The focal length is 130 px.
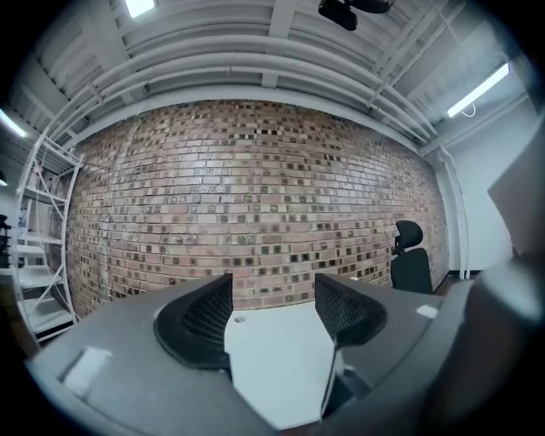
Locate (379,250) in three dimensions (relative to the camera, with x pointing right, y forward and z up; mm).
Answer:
(843, 835, -287)

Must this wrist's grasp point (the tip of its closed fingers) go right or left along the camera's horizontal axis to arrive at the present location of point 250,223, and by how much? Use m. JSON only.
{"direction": "left", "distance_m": 0.137}

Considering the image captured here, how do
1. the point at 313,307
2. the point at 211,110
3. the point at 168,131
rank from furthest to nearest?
1. the point at 211,110
2. the point at 168,131
3. the point at 313,307

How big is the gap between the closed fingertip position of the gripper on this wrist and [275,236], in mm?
615

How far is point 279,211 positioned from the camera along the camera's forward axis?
2.470 ft

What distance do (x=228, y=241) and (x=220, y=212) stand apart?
16.9 centimetres

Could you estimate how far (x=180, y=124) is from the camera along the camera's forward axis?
0.74 m

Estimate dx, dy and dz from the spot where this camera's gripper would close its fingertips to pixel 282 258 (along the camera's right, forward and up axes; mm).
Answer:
(40, 593, -194)

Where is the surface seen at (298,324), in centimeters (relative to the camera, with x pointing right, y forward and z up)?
(11.1, 46.5, -49.4)

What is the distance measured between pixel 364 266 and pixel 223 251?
96.4 centimetres

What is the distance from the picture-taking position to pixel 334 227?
796 mm

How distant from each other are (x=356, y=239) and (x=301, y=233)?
42.8cm

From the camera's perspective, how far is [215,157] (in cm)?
74.5

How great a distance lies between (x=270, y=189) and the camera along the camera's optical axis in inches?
30.25

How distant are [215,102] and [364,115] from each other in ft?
5.55

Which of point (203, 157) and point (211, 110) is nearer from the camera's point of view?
point (203, 157)

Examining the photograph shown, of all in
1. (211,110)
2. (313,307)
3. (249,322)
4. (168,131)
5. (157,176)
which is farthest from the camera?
(211,110)

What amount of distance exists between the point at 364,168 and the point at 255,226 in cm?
105.6

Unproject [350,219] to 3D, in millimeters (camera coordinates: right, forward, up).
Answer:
(545, 833, -31)

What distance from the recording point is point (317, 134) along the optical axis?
36.72 inches

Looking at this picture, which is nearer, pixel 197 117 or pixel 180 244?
pixel 180 244

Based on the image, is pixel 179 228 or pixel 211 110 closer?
pixel 179 228

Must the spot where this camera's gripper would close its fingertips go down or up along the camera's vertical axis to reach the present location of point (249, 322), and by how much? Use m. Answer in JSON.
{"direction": "down", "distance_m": 0.454}

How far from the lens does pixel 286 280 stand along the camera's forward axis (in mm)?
682

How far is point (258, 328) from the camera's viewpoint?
1.476 ft

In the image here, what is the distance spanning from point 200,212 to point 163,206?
24.9 centimetres

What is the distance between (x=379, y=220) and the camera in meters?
0.89
